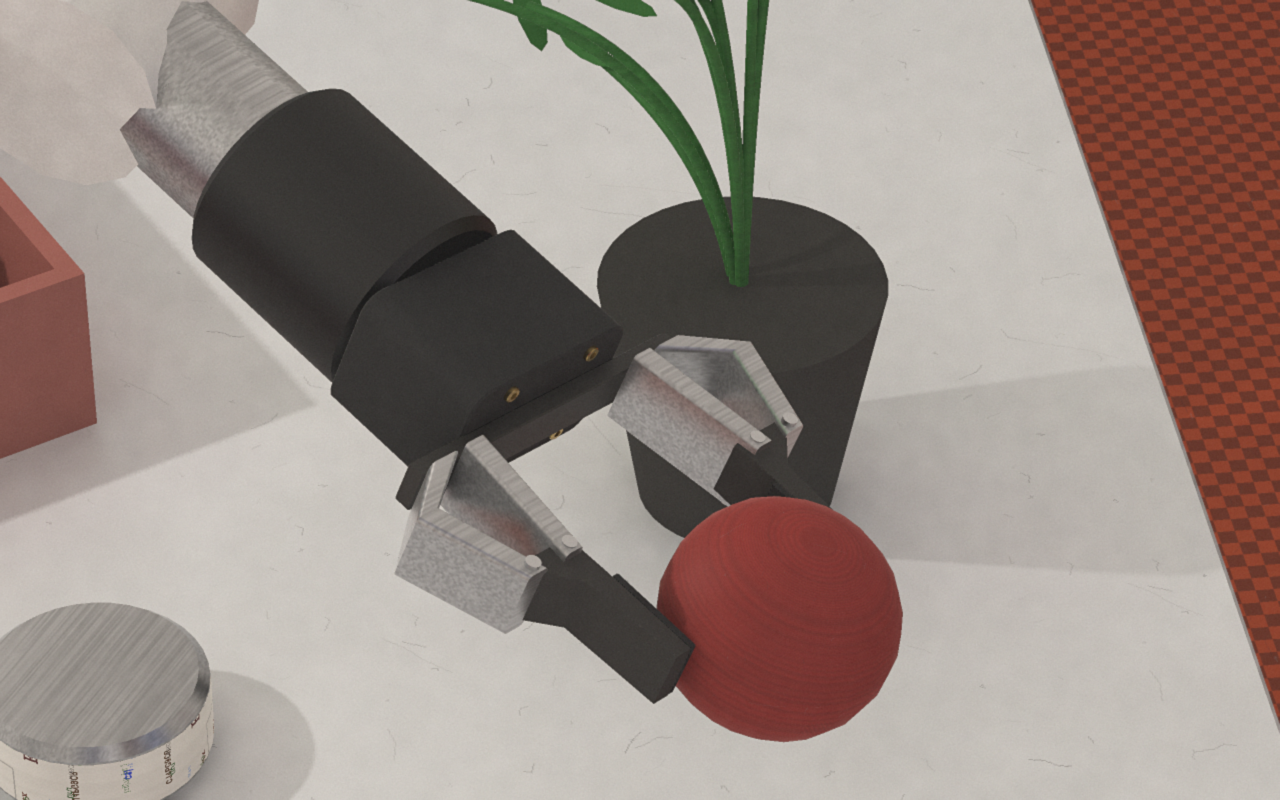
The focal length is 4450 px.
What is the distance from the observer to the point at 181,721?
158.6 centimetres

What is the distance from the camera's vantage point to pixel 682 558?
3.954 feet

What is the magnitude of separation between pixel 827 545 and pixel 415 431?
124mm

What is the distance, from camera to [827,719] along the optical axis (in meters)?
1.200

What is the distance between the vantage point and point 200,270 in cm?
184.4

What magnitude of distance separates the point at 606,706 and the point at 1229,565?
3.856 feet

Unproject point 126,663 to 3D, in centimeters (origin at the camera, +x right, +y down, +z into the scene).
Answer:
(-18.5, 9.5, 160.6)

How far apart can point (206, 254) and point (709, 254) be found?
1.464 ft

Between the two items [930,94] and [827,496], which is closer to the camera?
[827,496]

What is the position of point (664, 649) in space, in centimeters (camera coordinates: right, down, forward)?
(0.7, 6.7, 118.8)

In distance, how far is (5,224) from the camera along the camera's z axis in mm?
1754

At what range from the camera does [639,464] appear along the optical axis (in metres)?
1.710

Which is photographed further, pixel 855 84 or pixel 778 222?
pixel 855 84

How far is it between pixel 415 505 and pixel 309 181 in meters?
0.104

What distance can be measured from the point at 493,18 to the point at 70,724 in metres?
0.518

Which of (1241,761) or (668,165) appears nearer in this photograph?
(1241,761)

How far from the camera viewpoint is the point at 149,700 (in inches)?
62.62

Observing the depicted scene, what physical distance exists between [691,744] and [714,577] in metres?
0.442

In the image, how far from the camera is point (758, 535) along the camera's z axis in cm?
119.6

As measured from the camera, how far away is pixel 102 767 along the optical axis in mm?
1573

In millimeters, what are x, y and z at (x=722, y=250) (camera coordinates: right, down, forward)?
(31, -56, 1678)
